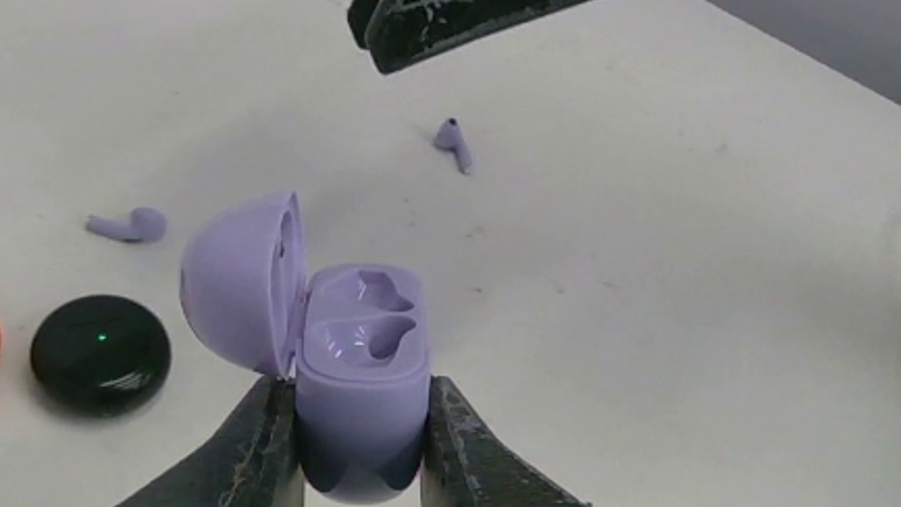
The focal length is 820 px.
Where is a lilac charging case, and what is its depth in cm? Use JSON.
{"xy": [350, 325], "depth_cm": 12.6}
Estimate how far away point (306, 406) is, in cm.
12.0
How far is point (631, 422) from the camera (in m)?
0.347
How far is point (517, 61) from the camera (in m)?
0.525
